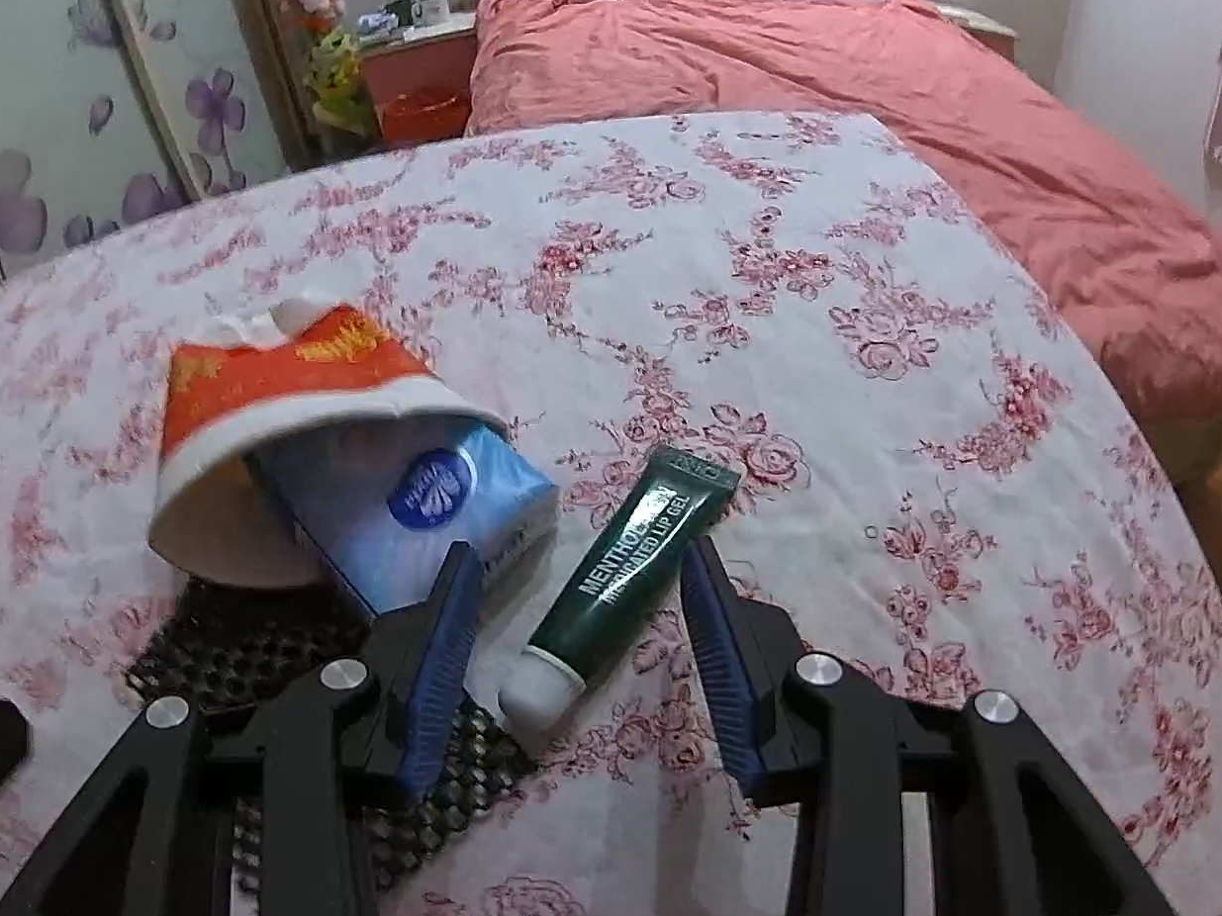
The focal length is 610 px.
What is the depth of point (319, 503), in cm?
12.8
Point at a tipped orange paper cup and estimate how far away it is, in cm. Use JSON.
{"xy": [291, 404], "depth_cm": 12.3}
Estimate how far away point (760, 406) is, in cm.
17.0
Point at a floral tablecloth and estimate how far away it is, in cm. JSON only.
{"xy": [835, 374], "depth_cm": 17.6}
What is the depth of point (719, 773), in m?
0.107
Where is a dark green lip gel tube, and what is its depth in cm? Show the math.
Pixel: (637, 562)
Edge pixels: (573, 573), (646, 622)
Size in the image = sqrt((646 - 573)**2 + (622 - 573)**2) = 88 px
True size ~ 1.9 cm
Distance from the camera = focal length * true size / size in the image = 610 * 1.9 / 88 = 13.2 cm
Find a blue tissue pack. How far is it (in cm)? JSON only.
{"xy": [410, 512], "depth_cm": 12.8}
